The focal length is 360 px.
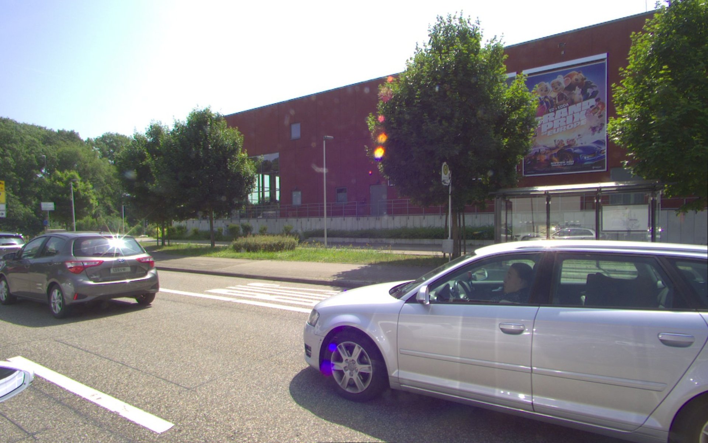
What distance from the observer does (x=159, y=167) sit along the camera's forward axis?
68.5ft

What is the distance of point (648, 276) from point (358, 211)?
1023 inches

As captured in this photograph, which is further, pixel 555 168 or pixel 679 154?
pixel 555 168

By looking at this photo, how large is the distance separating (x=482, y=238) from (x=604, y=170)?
25.4 feet

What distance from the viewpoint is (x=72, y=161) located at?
7437 centimetres

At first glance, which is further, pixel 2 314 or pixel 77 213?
pixel 77 213

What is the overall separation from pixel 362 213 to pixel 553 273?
26.4m

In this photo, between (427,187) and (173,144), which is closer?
(427,187)

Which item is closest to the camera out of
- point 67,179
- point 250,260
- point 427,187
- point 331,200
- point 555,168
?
point 427,187

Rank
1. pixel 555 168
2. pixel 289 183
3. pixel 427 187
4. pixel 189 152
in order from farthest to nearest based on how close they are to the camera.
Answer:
1. pixel 289 183
2. pixel 555 168
3. pixel 189 152
4. pixel 427 187

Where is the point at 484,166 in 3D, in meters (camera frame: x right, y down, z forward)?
(4.17, -1.91, 11.59)

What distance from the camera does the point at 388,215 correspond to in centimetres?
2584

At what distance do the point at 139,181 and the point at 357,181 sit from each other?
50.2ft

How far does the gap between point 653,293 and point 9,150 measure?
89.6m

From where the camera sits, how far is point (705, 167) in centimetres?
892

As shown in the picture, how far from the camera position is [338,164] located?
30.1 metres

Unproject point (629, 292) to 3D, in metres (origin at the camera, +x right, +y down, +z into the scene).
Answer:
(2.19, 0.49, 2.89)

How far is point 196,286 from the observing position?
10200 millimetres

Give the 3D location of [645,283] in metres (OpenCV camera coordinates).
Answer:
(2.31, 0.42, 2.87)

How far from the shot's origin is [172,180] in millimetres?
19818

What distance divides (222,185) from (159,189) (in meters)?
4.29

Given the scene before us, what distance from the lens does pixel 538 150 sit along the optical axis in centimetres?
2234

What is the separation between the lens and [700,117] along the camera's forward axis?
8.90m
